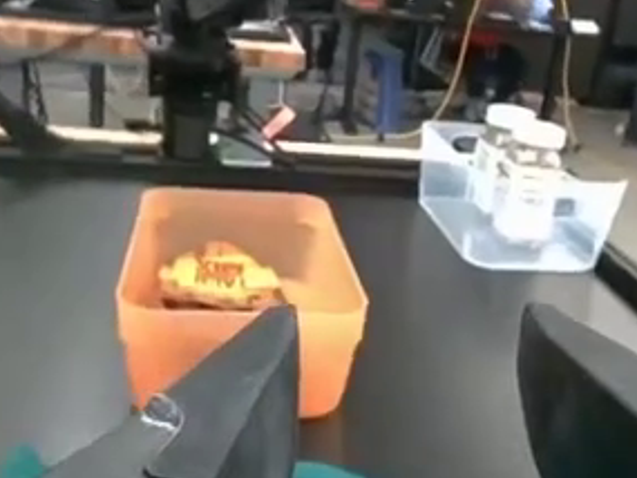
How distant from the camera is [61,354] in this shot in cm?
43.1

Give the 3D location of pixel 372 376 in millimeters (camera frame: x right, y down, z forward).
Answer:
(33, 82, 440)

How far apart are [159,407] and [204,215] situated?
0.46m

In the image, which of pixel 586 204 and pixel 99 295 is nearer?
pixel 99 295

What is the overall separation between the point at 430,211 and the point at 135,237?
0.36m

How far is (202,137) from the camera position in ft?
2.46

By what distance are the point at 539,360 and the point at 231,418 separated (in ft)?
0.15

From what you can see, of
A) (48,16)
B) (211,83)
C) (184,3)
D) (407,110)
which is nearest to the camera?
(184,3)

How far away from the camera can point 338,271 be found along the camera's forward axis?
1.437ft

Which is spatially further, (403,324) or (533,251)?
(533,251)

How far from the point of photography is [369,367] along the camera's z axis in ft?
1.47

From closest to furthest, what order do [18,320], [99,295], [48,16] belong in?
[18,320]
[99,295]
[48,16]

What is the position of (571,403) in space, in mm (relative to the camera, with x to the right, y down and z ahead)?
(30, 19, 85)

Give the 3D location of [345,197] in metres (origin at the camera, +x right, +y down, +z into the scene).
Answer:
(0.029, -0.044, 0.756)

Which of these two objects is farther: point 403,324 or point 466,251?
point 466,251

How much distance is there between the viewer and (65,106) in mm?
1843

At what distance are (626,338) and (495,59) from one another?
13.984ft

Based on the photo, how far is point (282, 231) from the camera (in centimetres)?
53.5

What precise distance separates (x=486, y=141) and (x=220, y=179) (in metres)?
0.27

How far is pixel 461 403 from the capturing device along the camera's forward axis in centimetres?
42.3

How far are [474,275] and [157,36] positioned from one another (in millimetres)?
369

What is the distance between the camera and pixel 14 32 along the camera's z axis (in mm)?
1676

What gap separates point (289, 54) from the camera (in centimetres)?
170.1
